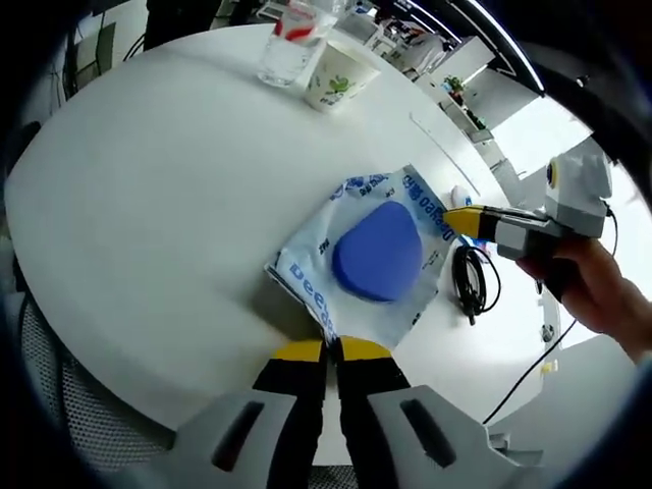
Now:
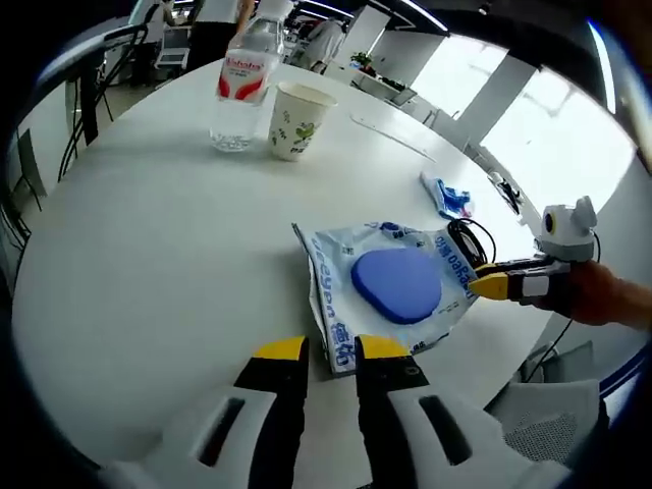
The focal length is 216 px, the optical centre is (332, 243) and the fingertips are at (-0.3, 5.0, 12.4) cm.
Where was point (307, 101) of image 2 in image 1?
[346, 56]
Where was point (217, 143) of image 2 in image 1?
[262, 74]
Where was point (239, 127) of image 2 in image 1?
[284, 66]
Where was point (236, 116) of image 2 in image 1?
[282, 54]
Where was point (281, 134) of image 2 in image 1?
[316, 82]
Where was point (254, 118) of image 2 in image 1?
[299, 63]
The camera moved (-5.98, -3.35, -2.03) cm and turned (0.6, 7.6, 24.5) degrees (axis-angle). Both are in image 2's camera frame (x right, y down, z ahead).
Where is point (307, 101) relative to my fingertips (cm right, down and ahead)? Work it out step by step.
Same point in image 1: (346, 56)
Lens distortion: too large to triangulate
Estimated depth ≈ 17.1 cm
Right of the camera ≈ -2.4 cm
Down from the camera ≈ -13.4 cm
Offset = (right, down, depth) - fingertips = (-2.4, -13.4, 17.1) - (-0.3, 5.0, 12.4) = (-2.1, -18.4, 4.7) cm
Between the fingers? no
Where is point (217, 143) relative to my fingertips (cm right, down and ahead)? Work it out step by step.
Same point in image 1: (262, 74)
Lens distortion: too large to triangulate
Estimated depth ≈ 19.2 cm
Right of the camera ≈ -12.6 cm
Down from the camera ≈ -10.9 cm
Offset = (right, down, depth) - fingertips = (-12.6, -10.9, 19.2) - (-0.3, 5.0, 12.4) = (-12.3, -15.9, 6.8) cm
Between the fingers? no
